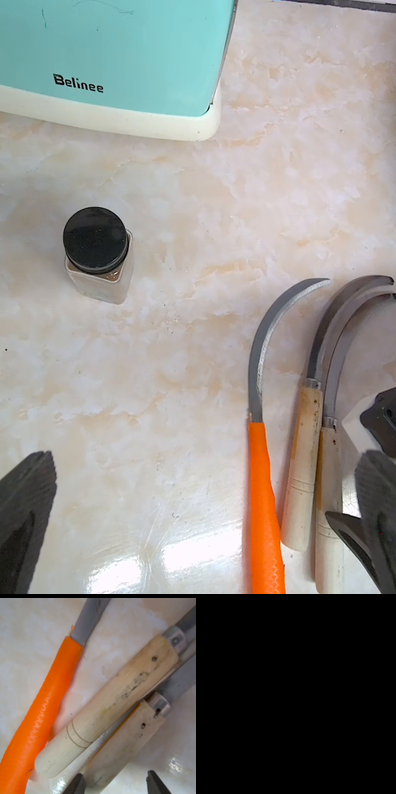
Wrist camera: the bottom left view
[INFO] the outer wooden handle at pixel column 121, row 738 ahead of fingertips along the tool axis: 0.9 centimetres
